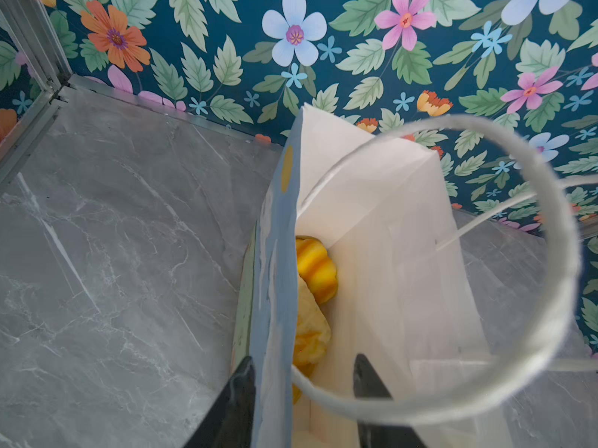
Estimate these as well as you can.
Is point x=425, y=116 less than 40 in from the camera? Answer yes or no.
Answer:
Yes.
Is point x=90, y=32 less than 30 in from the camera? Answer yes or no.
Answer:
Yes.
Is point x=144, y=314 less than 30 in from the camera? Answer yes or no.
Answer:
Yes.
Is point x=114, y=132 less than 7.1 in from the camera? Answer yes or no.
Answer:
No.
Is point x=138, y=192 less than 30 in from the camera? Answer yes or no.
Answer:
Yes.
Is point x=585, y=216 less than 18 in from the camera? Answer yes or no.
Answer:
No.
